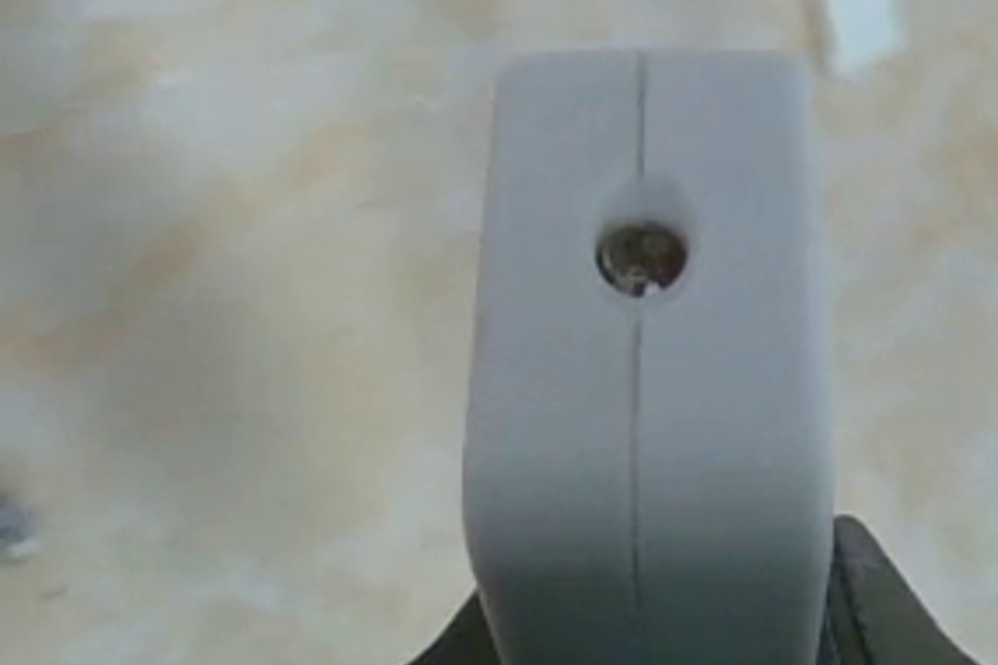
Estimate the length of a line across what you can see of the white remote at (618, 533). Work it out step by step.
Real size: about 2.0 cm
Edge pixels: (467, 533), (831, 533)
Size in the image = 831 - 467 = 364 px
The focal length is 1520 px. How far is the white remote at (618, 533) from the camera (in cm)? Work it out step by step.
Distance = focal length * real size / size in the image = 1520 * 2.0 / 364 = 8.4 cm
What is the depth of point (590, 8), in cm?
32.5
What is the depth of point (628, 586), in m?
0.09
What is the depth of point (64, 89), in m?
0.25
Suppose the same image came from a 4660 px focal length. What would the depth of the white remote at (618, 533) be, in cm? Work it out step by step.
Distance = focal length * real size / size in the image = 4660 * 2.0 / 364 = 25.6 cm
